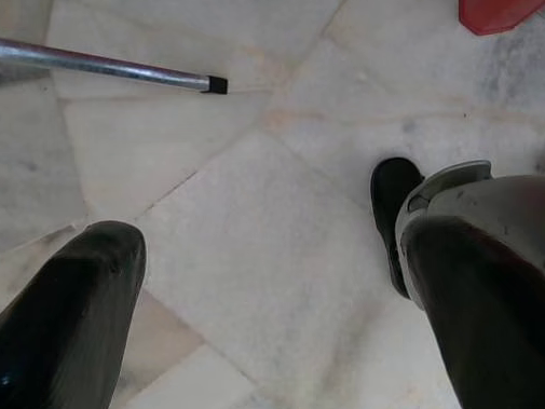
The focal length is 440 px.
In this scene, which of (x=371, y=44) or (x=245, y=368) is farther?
(x=245, y=368)

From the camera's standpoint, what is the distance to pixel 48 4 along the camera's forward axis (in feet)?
2.163

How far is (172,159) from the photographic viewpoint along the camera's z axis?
0.658 meters

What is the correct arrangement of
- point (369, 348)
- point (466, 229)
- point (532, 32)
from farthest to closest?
point (369, 348)
point (532, 32)
point (466, 229)

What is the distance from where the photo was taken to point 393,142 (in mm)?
614

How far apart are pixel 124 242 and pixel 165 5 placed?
632 mm

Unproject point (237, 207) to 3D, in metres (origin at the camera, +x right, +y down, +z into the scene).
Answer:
(-0.052, 0.005, 0.656)

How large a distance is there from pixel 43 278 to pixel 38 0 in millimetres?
750

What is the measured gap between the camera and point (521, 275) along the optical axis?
72mm

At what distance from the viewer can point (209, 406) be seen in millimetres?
702

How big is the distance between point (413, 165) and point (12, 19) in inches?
25.45

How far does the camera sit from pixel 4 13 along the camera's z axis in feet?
2.199

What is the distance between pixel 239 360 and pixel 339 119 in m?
0.399

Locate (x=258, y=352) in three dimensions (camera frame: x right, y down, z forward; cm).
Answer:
(-2.2, 23.1, 67.8)

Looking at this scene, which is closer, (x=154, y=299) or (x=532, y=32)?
(x=532, y=32)

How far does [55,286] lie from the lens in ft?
0.216

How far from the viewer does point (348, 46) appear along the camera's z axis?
23.56 inches

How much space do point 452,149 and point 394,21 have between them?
0.187 meters

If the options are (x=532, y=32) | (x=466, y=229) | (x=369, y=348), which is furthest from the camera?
(x=369, y=348)

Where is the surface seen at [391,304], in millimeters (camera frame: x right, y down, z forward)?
(172, 146, 640)

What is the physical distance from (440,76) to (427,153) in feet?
0.335

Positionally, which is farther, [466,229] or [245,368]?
[245,368]

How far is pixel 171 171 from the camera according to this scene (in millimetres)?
661
